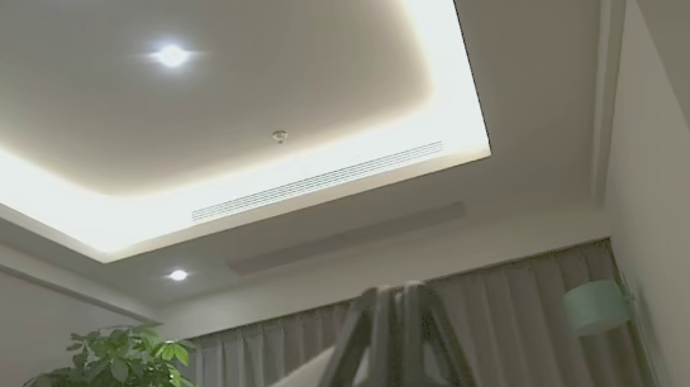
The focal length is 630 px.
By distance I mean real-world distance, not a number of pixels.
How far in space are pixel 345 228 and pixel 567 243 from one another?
4.141 feet

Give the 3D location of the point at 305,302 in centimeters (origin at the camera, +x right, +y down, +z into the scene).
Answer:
(-23.9, 67.7, 382.7)

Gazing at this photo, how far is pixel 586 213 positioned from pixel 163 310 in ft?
8.951

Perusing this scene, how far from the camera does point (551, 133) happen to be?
289.0cm

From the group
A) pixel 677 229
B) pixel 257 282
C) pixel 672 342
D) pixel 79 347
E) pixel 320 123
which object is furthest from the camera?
pixel 257 282

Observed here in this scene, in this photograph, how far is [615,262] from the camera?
333.3 cm

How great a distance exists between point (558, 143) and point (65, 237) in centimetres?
249.3

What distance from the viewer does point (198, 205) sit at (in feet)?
11.192

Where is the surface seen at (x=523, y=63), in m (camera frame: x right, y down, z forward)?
(0.701, -0.506, 2.466)

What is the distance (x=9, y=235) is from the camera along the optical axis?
3155mm

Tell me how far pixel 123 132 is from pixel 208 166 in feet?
1.436

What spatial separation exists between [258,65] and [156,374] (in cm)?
172.8

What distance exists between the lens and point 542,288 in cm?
340.0

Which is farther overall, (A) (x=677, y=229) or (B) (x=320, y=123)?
(B) (x=320, y=123)

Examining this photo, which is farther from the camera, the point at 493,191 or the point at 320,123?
the point at 493,191

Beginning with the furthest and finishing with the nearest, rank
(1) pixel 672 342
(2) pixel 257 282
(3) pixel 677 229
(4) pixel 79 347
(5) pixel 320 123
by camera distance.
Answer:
(2) pixel 257 282 > (4) pixel 79 347 > (5) pixel 320 123 > (1) pixel 672 342 > (3) pixel 677 229

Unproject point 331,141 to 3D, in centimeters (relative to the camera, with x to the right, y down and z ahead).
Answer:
(-6.1, -24.2, 300.2)

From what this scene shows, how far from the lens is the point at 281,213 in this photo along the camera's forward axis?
3.298 metres

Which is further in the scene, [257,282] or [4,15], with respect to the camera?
[257,282]

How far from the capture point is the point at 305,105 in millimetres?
2767

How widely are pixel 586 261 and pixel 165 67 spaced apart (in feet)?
7.795

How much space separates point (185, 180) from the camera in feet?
10.520

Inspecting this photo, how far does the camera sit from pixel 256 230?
351.6cm
